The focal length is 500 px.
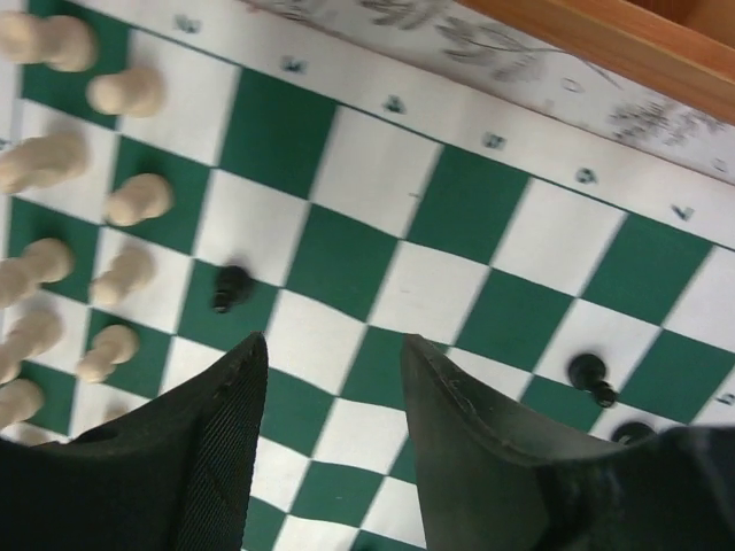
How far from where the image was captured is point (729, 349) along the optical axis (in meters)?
0.21

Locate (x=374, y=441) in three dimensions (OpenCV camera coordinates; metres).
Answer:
(0.003, 0.075, 0.223)

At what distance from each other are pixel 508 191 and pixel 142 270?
0.459 ft

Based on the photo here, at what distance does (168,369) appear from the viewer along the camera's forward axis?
21.1cm

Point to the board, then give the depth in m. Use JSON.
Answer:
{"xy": [363, 172], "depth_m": 0.179}

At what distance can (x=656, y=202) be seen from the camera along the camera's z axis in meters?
0.18

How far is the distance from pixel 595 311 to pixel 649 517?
17.5 cm

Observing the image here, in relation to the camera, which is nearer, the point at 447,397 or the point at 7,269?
the point at 447,397

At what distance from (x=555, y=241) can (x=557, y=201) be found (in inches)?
0.60

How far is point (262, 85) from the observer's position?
16.9 centimetres

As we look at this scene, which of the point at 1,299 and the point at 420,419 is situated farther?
the point at 1,299

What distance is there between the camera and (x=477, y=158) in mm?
176

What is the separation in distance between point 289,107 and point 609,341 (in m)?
0.15

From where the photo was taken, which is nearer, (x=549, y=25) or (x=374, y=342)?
(x=549, y=25)

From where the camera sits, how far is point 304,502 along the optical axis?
0.24 metres

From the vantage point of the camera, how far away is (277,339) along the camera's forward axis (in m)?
0.20

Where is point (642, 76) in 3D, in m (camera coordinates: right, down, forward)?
(0.085, -0.062, 0.159)

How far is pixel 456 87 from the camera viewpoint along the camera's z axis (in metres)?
0.17
